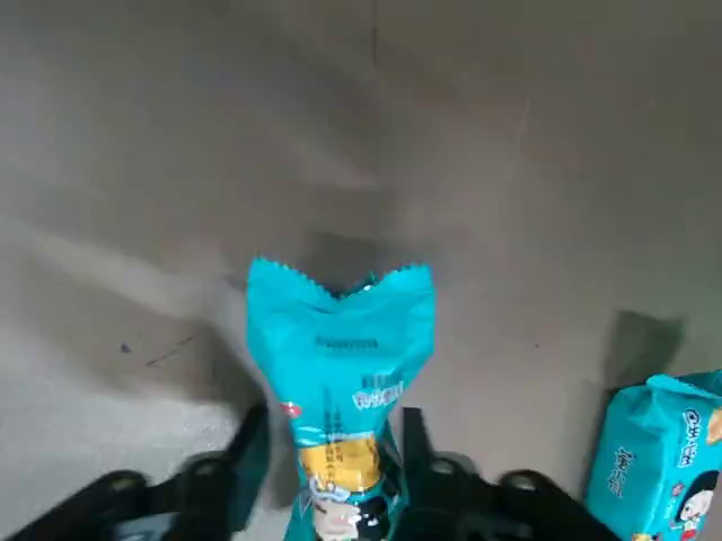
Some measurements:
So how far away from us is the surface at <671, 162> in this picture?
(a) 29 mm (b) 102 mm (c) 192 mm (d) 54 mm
(c)
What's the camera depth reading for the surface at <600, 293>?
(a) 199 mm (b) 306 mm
(a)
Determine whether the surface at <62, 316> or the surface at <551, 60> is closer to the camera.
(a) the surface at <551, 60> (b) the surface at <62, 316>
(b)
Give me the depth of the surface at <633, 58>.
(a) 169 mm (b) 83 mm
(a)
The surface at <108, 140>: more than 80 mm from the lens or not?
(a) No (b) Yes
(b)
